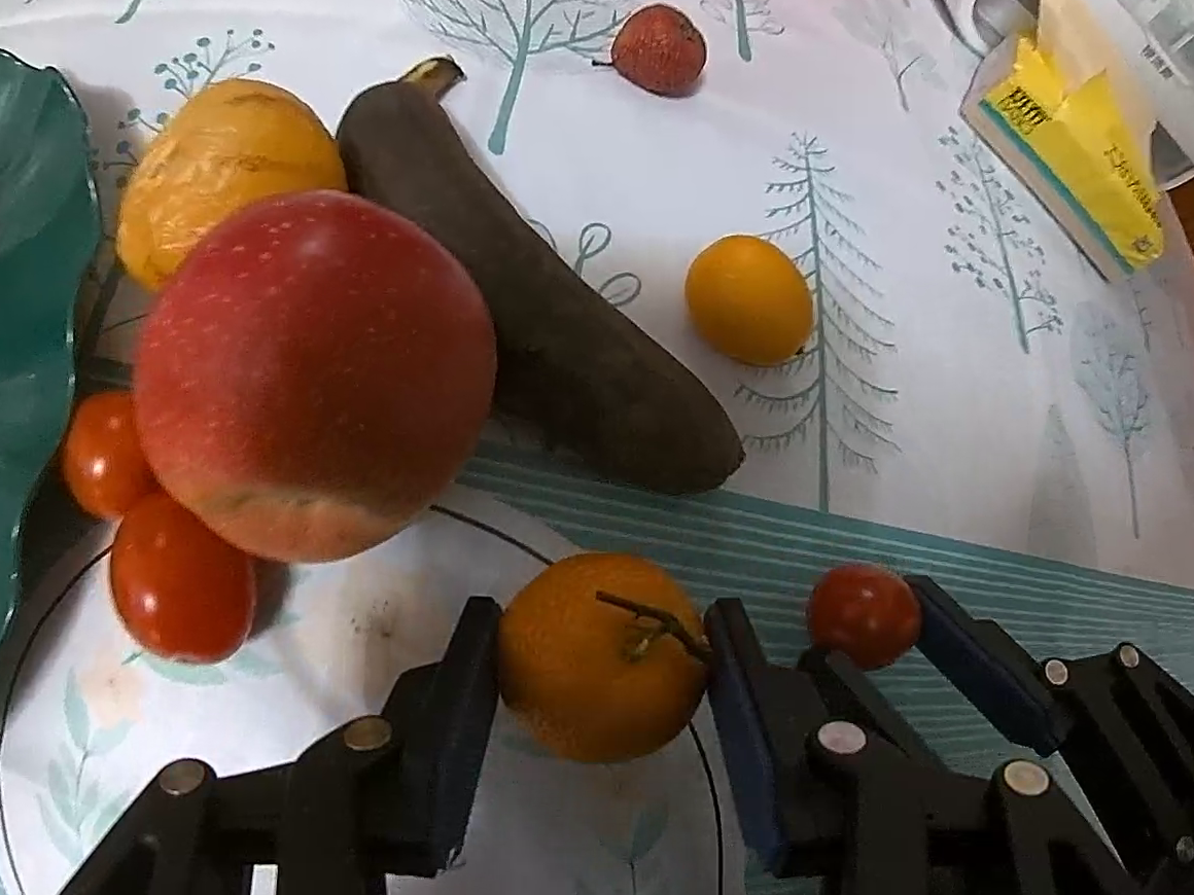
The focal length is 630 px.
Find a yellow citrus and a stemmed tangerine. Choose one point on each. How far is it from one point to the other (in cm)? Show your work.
Yellow citrus: pixel (748, 296), depth ≈ 15.3 cm
Stemmed tangerine: pixel (603, 658), depth ≈ 9.9 cm
Gap across the image ≈ 8.2 cm
Depth gap = 15.3 - 9.9 = 5.4 cm
Total distance = sqrt(gap across the image^2 + depth gap^2) = sqrt(8.2^2 + 5.4^2) = 9.8 cm
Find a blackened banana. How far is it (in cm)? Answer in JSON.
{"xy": [536, 305], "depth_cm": 12.9}
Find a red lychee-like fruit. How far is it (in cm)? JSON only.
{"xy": [659, 48], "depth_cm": 17.6}
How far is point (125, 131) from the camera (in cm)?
13.9
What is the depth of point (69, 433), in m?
0.10
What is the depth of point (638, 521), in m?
0.16
